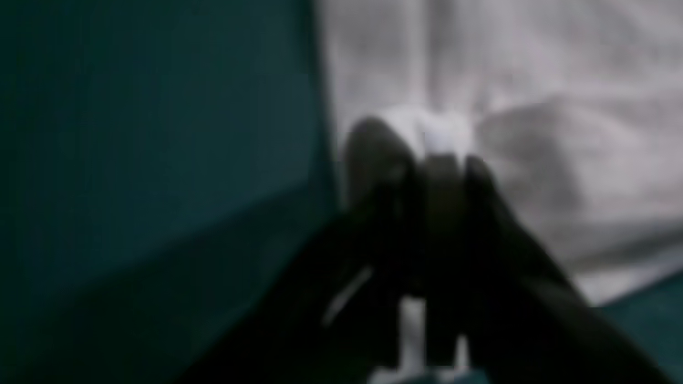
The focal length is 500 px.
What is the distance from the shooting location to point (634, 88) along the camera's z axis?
0.16 meters

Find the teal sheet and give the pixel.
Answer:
(69, 128)

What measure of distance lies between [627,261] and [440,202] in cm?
10.0

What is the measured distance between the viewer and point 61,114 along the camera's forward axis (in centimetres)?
14.2

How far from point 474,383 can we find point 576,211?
0.209 feet

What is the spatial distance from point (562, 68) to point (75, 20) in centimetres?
14.0

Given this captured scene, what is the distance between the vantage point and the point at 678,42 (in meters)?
0.17

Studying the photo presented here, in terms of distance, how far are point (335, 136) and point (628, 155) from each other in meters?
0.10

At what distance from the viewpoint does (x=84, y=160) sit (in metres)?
0.14

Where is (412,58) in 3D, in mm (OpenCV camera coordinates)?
(22, -40, 153)

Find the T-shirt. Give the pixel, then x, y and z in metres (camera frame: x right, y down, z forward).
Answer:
[663, 53], at (0.116, -0.051, 0.165)

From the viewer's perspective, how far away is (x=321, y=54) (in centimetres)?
15.1

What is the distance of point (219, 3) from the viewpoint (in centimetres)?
14.9

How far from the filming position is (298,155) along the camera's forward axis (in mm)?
147

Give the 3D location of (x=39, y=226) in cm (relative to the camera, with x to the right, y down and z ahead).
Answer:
(-7.4, 0.9, 13.9)

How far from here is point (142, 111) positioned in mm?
144
